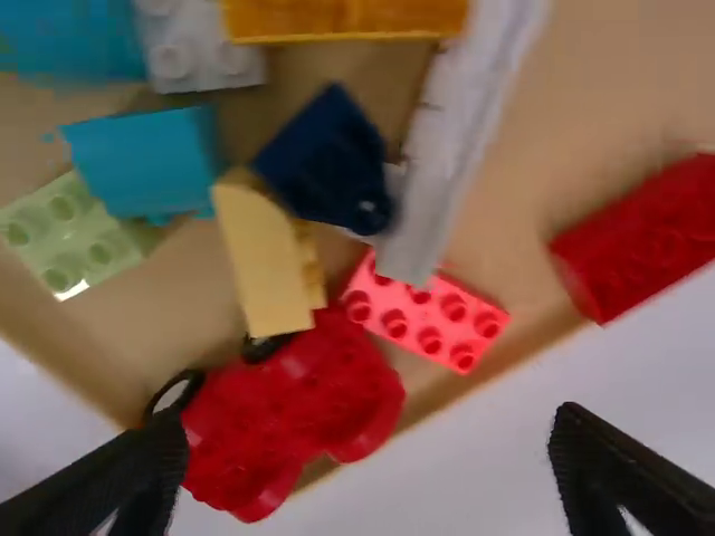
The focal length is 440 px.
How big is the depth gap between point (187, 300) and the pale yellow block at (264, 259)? 35 mm behind.
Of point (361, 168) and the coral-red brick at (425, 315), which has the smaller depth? Point (361, 168) sits closer.
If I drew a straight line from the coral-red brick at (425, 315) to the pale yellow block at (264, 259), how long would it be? It comes to 68 mm.
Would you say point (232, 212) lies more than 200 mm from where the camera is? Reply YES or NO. NO
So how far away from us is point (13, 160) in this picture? Looks like 139 mm.
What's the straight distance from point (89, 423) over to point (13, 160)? That's roughly 111 mm.
